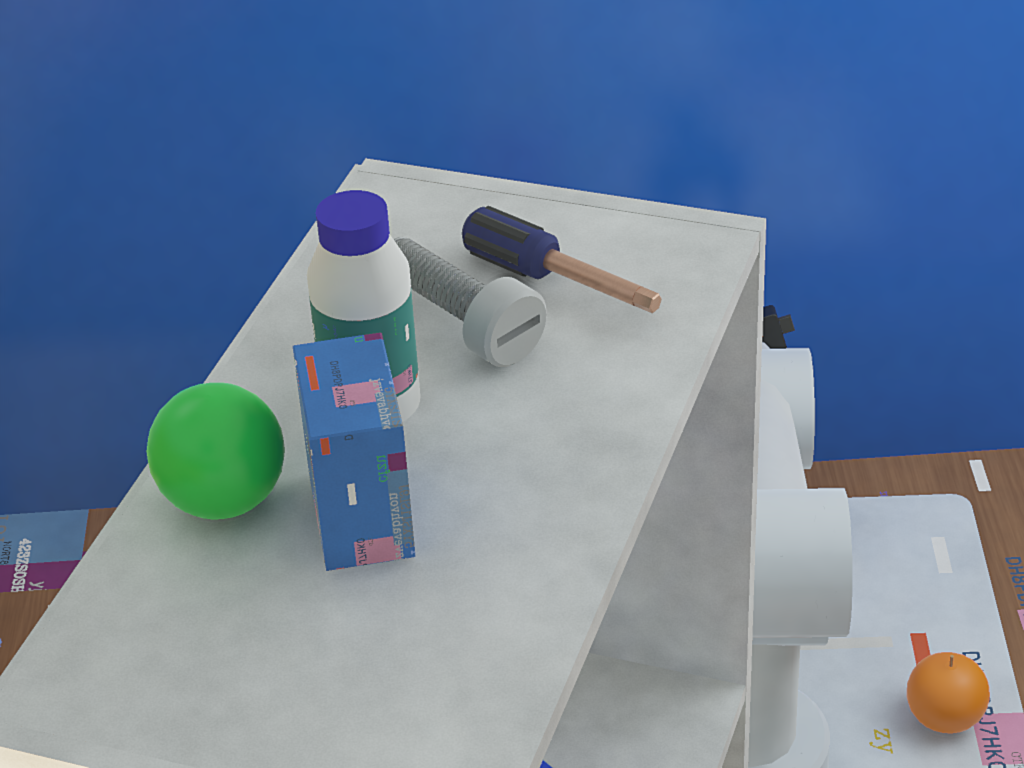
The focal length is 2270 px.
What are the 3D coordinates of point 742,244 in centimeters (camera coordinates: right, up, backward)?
(11.1, 6.7, -108.9)

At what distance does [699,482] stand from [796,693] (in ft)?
1.476

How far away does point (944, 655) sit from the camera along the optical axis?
5.503ft

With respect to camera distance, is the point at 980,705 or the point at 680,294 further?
the point at 980,705

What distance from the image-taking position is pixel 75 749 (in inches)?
33.50

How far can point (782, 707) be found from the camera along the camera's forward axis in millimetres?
1599

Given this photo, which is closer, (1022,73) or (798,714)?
(798,714)

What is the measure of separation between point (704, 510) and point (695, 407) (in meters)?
0.071

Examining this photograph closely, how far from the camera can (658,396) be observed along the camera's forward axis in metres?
1.001

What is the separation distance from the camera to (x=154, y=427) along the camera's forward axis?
92.8 cm

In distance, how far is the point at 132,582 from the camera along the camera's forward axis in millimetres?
922

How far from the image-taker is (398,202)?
1130 millimetres

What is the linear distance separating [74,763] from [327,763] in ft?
0.311

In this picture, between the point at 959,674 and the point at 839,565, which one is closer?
the point at 839,565

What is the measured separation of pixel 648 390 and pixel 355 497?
167mm

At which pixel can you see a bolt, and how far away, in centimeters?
[483,310], 100.1 centimeters

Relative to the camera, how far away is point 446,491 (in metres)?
0.957

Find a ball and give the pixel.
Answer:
[215, 450]

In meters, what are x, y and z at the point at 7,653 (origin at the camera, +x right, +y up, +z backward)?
(-0.401, -0.214, -1.800)
